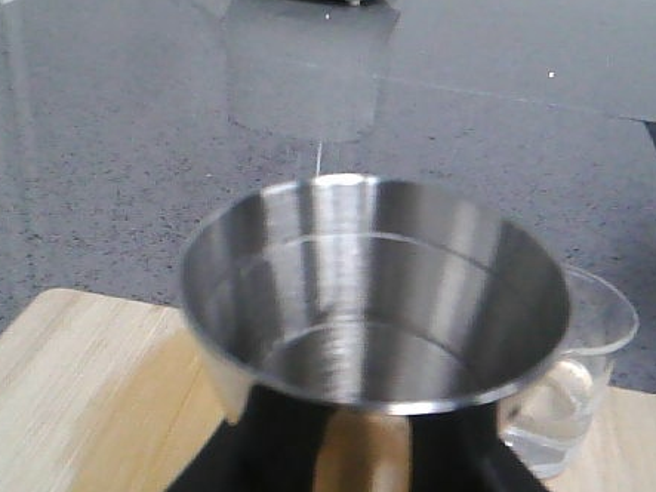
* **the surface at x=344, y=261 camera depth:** 11 cm
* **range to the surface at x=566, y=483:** 25 cm
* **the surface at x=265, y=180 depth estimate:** 46 cm
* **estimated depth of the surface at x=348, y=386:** 11 cm
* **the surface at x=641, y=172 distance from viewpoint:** 54 cm
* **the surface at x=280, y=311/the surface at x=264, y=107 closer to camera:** the surface at x=280, y=311
